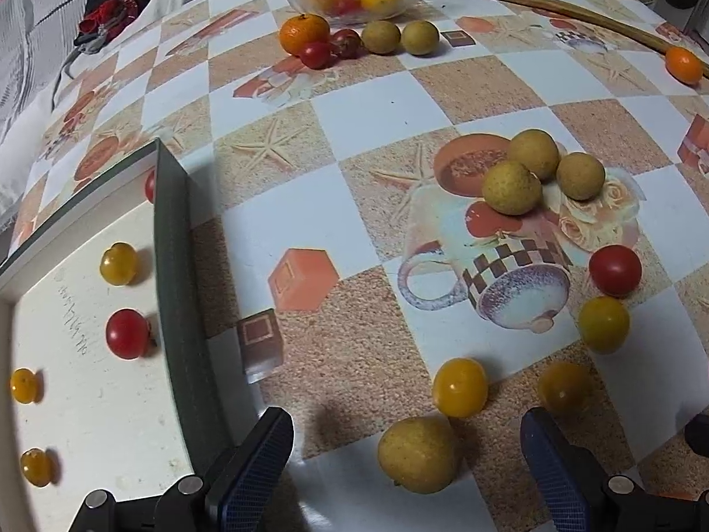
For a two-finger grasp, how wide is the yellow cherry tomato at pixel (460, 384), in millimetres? 19 mm
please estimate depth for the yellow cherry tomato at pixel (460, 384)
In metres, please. Roughly 0.119 m.
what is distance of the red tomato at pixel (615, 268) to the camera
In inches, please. Maybe 5.2 in.
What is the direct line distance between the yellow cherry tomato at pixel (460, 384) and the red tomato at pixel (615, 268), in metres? Just about 0.082 m.
